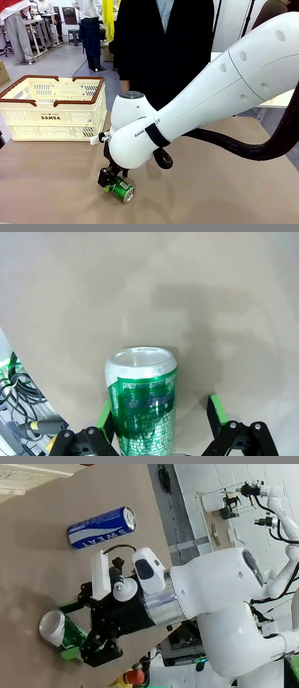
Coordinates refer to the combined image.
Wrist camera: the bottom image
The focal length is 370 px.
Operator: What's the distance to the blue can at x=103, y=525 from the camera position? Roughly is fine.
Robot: 69 cm
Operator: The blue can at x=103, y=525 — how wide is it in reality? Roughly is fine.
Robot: 5 cm
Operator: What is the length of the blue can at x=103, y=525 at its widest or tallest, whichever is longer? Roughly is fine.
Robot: 14 cm
